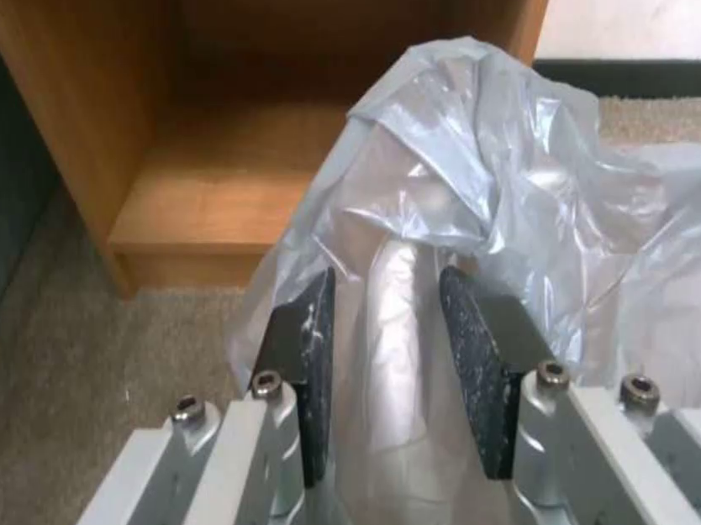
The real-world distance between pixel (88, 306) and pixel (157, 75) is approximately 21.6cm.
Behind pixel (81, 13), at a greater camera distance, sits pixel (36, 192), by 14.3cm.
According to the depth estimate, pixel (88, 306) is 44.8cm from the camera.
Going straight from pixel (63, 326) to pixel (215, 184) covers 19.6cm.
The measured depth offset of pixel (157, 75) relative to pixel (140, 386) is 9.0cm.
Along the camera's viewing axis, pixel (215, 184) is 45.4cm out.
